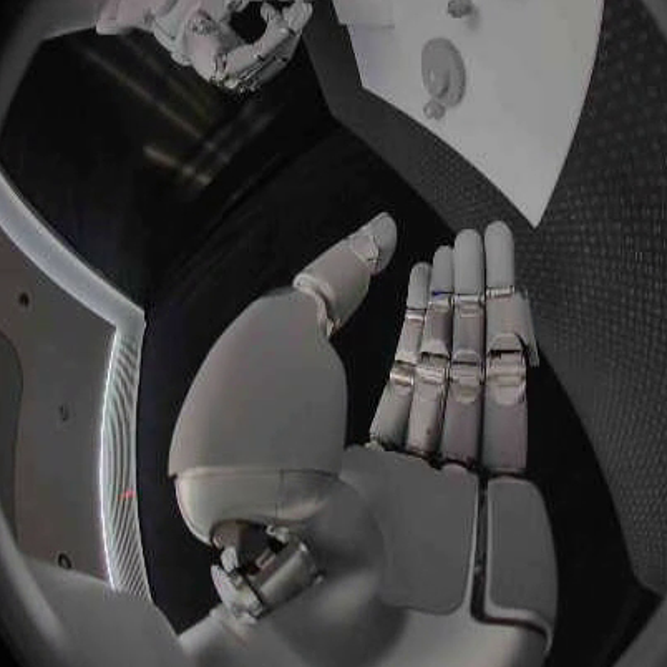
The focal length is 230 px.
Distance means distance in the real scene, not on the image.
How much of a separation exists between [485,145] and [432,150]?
0.119 m

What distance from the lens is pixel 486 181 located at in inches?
7.79

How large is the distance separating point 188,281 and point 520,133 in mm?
1697

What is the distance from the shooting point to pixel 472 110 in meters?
0.157

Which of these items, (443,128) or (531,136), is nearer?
(531,136)

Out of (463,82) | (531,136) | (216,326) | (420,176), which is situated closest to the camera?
(531,136)

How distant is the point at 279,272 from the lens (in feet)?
3.481

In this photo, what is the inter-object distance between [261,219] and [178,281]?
72.8cm

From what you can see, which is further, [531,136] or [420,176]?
[420,176]

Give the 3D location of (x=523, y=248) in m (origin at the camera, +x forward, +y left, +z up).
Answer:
(0.189, -0.213, 0.076)

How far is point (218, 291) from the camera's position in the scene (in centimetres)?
118.2

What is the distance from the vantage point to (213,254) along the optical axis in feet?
4.473

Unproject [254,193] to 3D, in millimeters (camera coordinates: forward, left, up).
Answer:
(1501, 600, 819)

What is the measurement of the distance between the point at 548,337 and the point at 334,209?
109.5cm

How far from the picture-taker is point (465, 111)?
0.167 meters

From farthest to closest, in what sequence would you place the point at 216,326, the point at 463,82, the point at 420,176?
the point at 216,326 > the point at 420,176 > the point at 463,82

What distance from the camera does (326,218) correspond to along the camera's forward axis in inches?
43.93

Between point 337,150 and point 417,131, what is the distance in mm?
1309

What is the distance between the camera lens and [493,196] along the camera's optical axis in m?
0.200

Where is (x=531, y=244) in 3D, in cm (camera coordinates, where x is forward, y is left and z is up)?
(17.3, -21.0, 7.5)

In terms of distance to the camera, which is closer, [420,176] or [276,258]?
[420,176]

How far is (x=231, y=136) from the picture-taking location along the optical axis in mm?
1206

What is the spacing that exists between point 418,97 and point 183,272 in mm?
1713
